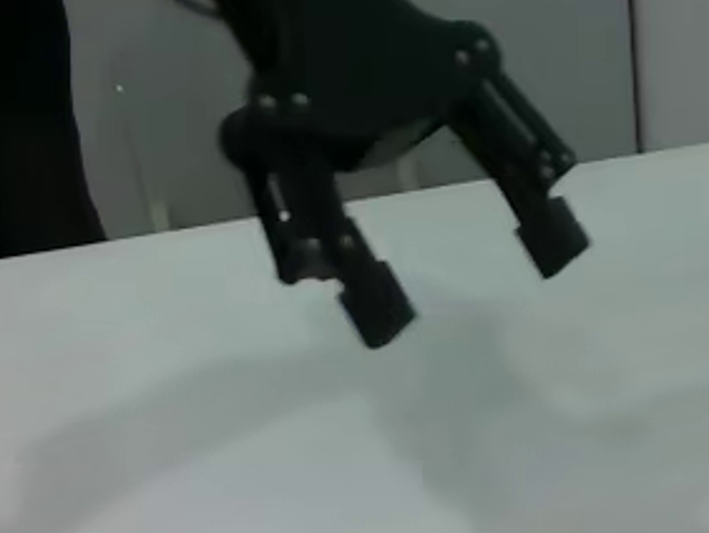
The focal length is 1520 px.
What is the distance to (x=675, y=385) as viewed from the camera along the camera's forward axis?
2.148ft

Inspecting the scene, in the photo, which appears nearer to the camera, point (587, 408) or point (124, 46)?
point (587, 408)

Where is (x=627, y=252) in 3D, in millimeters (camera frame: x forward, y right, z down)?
(767, 139, -7)

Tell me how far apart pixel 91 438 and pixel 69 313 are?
120mm

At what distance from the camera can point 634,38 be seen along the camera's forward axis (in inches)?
87.11

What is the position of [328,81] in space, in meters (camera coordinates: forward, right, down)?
(0.440, -0.008, -0.053)

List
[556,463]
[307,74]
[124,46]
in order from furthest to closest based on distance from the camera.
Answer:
[124,46] > [556,463] > [307,74]

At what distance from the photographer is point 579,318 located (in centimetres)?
71.4

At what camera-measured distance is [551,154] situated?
46.3 centimetres

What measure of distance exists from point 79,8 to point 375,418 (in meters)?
1.57

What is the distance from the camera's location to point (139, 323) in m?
0.76

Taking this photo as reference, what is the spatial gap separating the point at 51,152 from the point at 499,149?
3.706ft

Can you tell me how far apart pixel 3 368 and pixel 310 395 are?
0.511ft

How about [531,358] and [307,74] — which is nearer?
[307,74]

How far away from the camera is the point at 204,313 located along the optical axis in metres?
0.76

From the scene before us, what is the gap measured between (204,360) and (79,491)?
0.340 ft

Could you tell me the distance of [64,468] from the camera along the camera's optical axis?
65.1 centimetres

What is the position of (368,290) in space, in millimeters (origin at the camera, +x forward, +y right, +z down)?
(446, 4, 7)

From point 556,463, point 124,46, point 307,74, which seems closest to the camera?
point 307,74

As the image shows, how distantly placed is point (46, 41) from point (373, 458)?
0.95 m

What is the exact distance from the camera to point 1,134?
59.08 inches

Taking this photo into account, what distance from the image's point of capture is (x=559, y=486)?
1.968 ft
